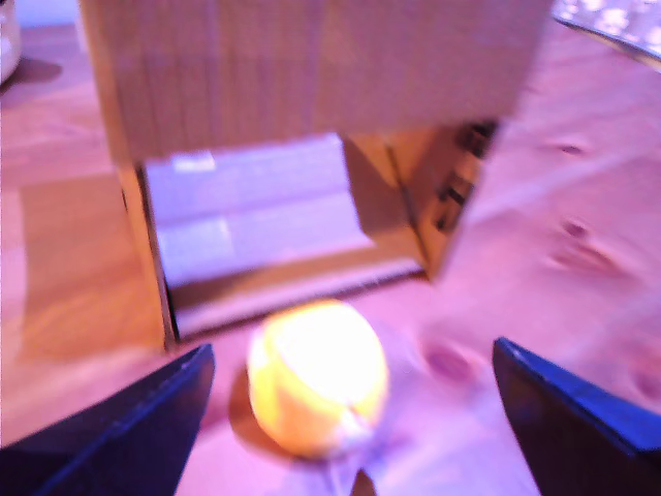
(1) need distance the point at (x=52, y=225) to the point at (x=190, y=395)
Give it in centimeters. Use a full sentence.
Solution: The distance of the point at (x=52, y=225) from the point at (x=190, y=395) is about 18.9 centimeters.
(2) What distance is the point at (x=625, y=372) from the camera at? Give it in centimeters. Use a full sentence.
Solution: In this image, the depth of the point at (x=625, y=372) is roughly 22.7 centimeters.
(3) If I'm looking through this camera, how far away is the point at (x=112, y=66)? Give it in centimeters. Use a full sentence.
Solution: Relative to the camera, the point at (x=112, y=66) sits at a depth of 11.6 centimeters.
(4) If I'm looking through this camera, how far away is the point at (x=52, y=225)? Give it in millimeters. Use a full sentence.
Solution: From the lens, the point at (x=52, y=225) is about 252 millimeters away.
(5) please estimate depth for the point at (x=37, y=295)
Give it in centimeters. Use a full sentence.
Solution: In this image, the depth of the point at (x=37, y=295) is roughly 22.0 centimeters.
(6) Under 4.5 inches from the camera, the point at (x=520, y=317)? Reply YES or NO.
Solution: NO
